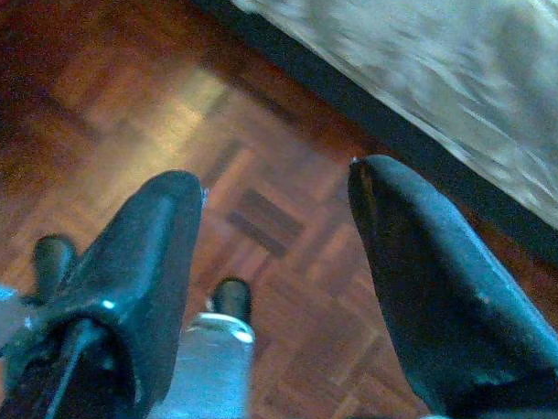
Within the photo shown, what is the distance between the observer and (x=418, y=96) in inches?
16.53

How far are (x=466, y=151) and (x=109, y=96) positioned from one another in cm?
57.5

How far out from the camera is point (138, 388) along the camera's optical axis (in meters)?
0.063

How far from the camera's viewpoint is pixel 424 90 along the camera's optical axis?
0.404 m

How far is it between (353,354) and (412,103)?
46.3cm

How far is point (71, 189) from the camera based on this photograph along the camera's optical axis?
63.1cm

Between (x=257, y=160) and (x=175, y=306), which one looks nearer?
(x=175, y=306)

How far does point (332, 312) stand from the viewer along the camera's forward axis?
0.678 meters

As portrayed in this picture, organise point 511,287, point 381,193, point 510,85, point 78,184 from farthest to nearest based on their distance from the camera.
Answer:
point 78,184 > point 510,85 > point 381,193 > point 511,287

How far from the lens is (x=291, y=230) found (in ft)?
2.189

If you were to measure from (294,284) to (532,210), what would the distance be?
0.391m

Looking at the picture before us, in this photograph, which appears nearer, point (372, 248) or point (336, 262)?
point (372, 248)

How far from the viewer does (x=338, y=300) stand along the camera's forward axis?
678 mm

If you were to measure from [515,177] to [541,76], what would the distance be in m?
0.194

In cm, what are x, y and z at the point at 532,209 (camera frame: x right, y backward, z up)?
(36.1, -52.5, -0.1)

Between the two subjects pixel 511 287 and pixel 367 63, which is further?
pixel 367 63

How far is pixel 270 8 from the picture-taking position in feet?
1.455

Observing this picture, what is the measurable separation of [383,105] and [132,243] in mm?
528

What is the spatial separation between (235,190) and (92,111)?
11.20 inches

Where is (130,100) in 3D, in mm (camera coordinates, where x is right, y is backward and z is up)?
(-263, -633, 192)

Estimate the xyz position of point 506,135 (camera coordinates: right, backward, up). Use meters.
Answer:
(0.246, -0.399, 0.080)

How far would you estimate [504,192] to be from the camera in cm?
52.6

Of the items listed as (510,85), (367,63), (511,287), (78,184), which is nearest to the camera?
(511,287)
